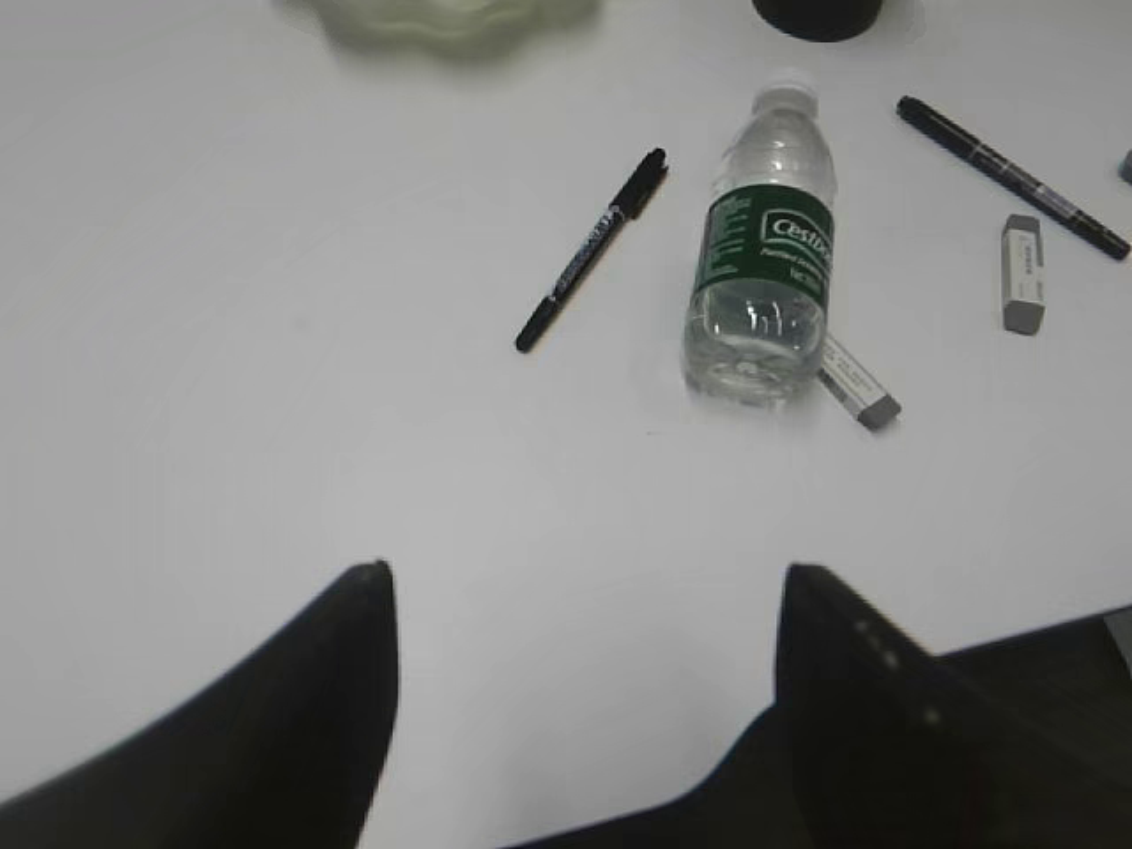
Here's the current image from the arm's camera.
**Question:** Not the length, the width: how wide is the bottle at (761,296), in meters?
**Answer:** 0.054 m

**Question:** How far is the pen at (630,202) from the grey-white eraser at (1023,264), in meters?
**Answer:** 0.193 m

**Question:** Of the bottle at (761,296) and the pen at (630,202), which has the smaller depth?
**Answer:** The bottle

